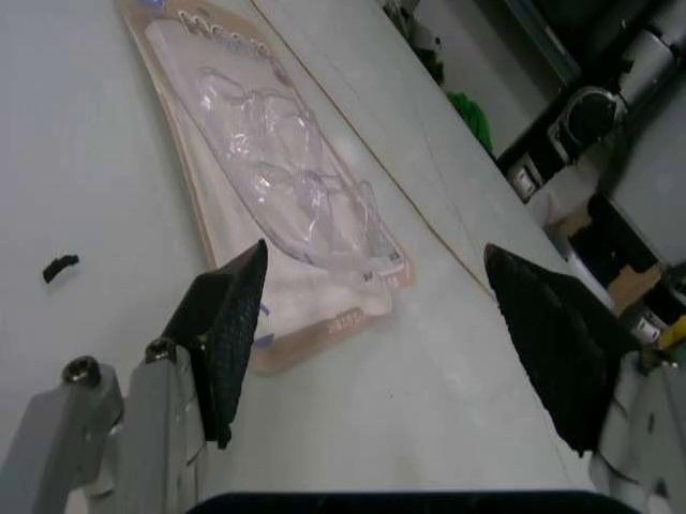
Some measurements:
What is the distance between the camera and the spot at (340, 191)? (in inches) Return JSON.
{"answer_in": 8.3}
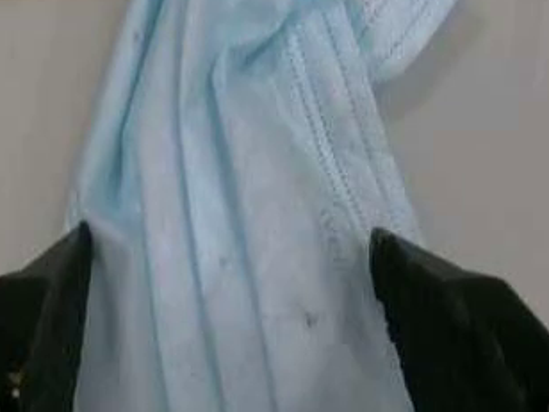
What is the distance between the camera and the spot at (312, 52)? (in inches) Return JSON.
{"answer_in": 6.1}
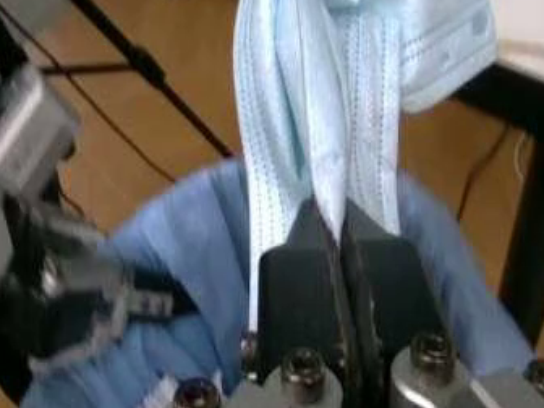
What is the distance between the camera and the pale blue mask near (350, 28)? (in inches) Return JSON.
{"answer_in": 5.7}
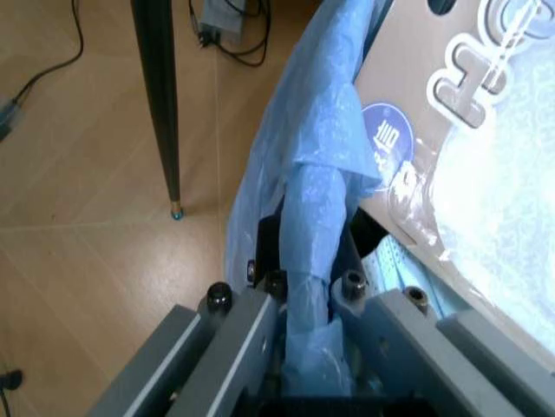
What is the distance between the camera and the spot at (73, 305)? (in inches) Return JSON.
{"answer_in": 27.0}
